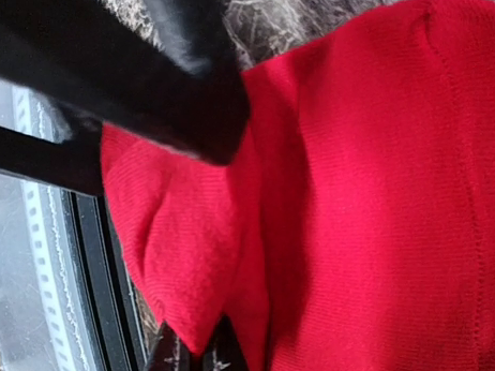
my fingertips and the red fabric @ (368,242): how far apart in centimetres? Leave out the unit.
4.3
